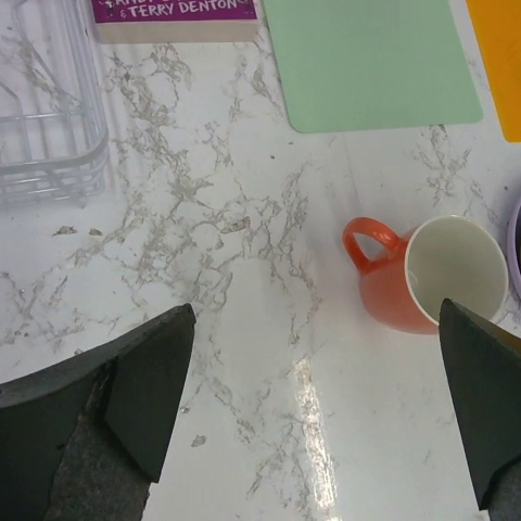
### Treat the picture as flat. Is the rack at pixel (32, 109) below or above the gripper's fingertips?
above

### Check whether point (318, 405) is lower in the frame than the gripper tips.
yes

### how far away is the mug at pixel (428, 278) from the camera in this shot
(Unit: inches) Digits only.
14.6

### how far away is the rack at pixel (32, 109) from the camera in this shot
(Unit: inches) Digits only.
12.7

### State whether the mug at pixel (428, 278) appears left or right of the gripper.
right

